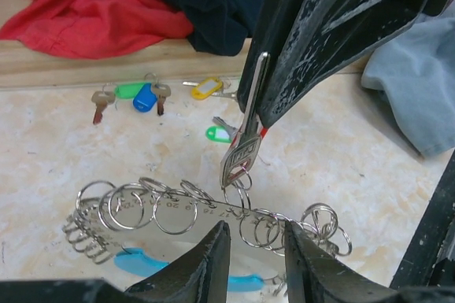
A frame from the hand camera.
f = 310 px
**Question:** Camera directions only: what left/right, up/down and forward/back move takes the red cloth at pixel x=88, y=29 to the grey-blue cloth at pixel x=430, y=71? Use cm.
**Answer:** right: 41.7cm, down: 0.2cm, forward: 10.8cm

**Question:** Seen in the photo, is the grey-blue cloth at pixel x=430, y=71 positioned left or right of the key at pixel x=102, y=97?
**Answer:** right

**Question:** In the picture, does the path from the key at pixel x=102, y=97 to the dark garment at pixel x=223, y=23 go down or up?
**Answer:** up

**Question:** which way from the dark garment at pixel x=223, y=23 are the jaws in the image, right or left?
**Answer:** right

